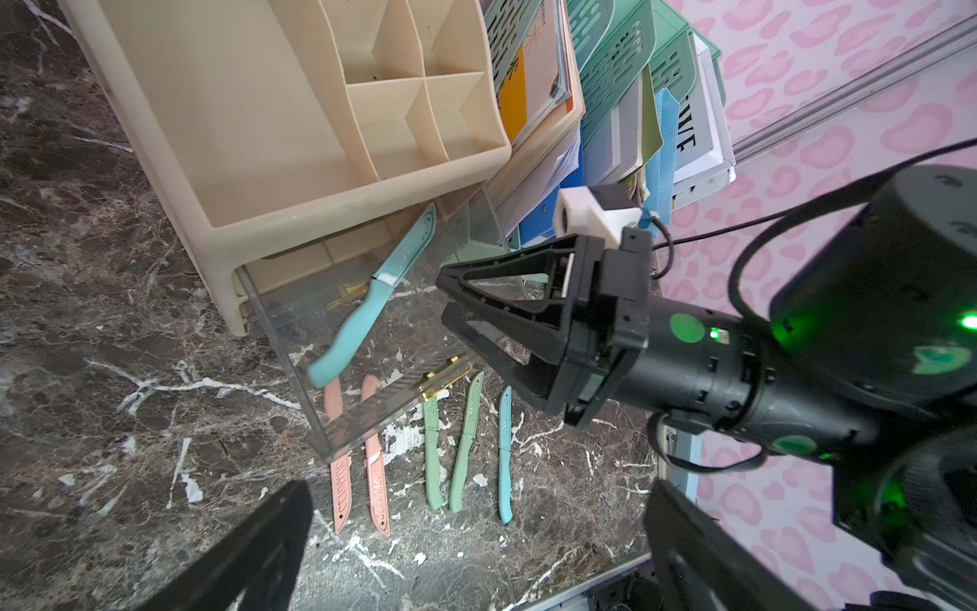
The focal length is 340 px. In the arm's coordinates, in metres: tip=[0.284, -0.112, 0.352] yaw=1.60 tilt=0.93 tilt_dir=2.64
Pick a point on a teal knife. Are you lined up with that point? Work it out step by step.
Teal knife: pixel (370, 312)
Going straight down, the gripper lands at: (299, 436)
Error right in the image ≈ 0.014 m
Error up in the image ≈ 0.090 m
Image right, in the arm's axes = (cos(yaw), sin(yaw)) = (cos(1.60), sin(1.60)) = (-0.029, 1.000)
Image up, in the arm's axes = (-sin(yaw), cos(yaw)) = (-1.000, -0.029)
Move = error right · image right + error up · image up = 0.014 · (-0.029, 1.000) + 0.090 · (-1.000, -0.029) = (-0.090, 0.011) m
Goal = tip + move = (0.284, -0.112) + (-0.090, 0.011) = (0.194, -0.101) m
Distance to move = √((-0.090)² + 0.011²) = 0.091 m
Lined up (within 0.02 m)? 0.091 ≥ 0.02, so no
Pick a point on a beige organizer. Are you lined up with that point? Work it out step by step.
Beige organizer: pixel (237, 132)
Going straight down, the gripper lands at: (299, 436)
Error right in the image ≈ -0.080 m
Error up in the image ≈ 0.156 m
Image right, in the arm's axes = (cos(yaw), sin(yaw)) = (cos(1.60), sin(1.60)) = (-0.029, 1.000)
Image up, in the arm's axes = (-sin(yaw), cos(yaw)) = (-1.000, -0.029)
Move = error right · image right + error up · image up = -0.080 · (-0.029, 1.000) + 0.156 · (-1.000, -0.029) = (-0.154, -0.085) m
Goal = tip + move = (0.284, -0.112) + (-0.154, -0.085) = (0.130, -0.197) m
Distance to move = √((-0.154)² + (-0.085)²) = 0.176 m
Lined up (within 0.02 m)? 0.176 ≥ 0.02, so no
